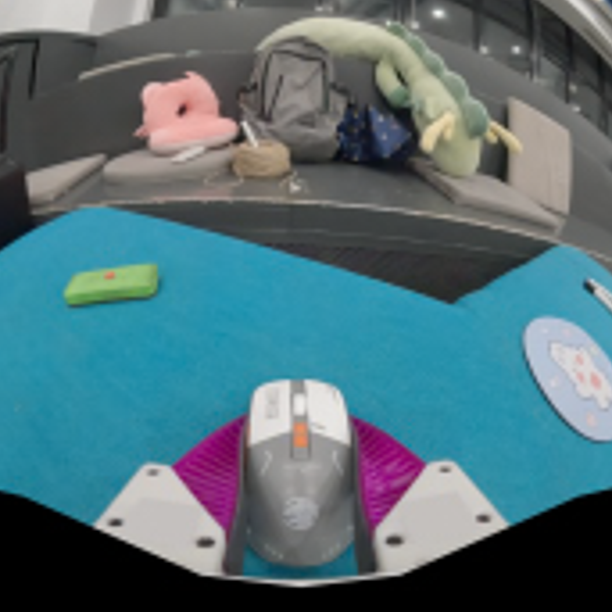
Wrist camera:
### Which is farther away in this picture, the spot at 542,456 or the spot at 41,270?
The spot at 41,270.

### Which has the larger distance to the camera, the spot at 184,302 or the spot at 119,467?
The spot at 184,302.

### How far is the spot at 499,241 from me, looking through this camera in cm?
~66.0 centimeters.

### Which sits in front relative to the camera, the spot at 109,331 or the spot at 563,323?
The spot at 109,331.

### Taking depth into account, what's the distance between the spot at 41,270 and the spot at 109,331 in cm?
~21.7 centimeters.

